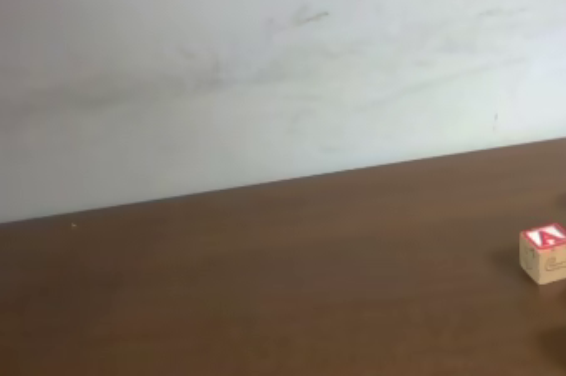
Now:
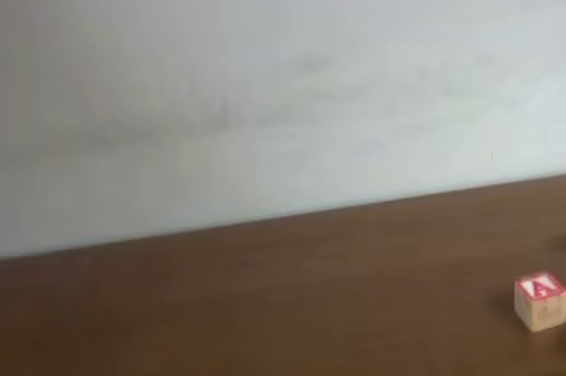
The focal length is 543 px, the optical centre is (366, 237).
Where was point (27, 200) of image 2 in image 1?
[11, 165]
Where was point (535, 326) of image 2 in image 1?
[542, 279]
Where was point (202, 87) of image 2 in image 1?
[191, 43]
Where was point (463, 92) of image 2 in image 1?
[465, 48]
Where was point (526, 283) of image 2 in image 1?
[532, 233]
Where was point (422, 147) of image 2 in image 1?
[421, 108]
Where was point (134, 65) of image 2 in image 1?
[120, 19]
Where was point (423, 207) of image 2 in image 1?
[423, 170]
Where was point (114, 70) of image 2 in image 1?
[99, 25]
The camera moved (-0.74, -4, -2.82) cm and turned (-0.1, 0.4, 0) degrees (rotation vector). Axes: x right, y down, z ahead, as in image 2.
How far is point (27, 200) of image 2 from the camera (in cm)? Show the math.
Match in image 1: (11, 165)
Lens distortion: small
With the camera's turn undone = (11, 165) rotated by (0.1, -0.4, 0) degrees = (5, 164)
Shift in y = 164 - 200 = -36 px
Pixels from centre = 164 - 237 = -73 px
Depth = (focal length * move down - pixels from centre * move ahead) / shift = (543 * (-4) - (-73) * (-2.82)) / (-36) = (-2172 - 205.86) / (-36) = -2377.86 / (-36) = 66.1 cm
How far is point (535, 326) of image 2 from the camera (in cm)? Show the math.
Match in image 1: (542, 279)
Lens distortion: small
With the camera's turn undone = (542, 279) rotated by (0.1, -0.4, 0) degrees = (538, 278)
Shift in y = 278 - 326 = -48 px
Pixels from centre = 278 - 237 = 41 px
Depth = (focal length * move down - pixels from centre * move ahead) / shift = (543 * (-4) - 41 * (-2.82)) / (-48) = (-2172 - (-115.62)) / (-48) = -2056.38 / (-48) = 42.8 cm
